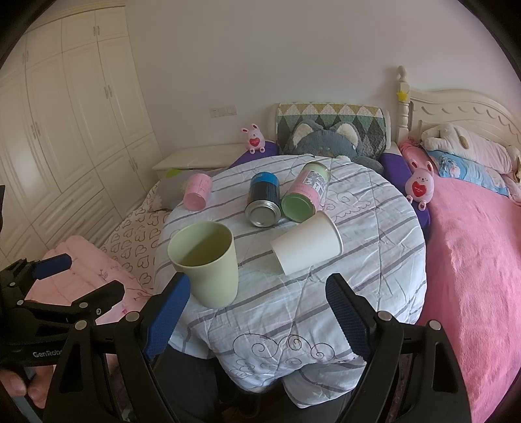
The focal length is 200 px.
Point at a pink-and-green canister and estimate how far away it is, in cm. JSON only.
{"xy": [304, 194], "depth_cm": 33.8}
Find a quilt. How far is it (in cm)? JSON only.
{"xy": [374, 260], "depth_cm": 27.1}
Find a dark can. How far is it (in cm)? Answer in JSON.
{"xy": [263, 202], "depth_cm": 34.9}
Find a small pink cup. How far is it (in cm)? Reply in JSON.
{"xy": [195, 190], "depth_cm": 43.3}
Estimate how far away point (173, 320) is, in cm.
8.6
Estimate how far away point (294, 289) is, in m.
0.267
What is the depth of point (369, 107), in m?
0.939
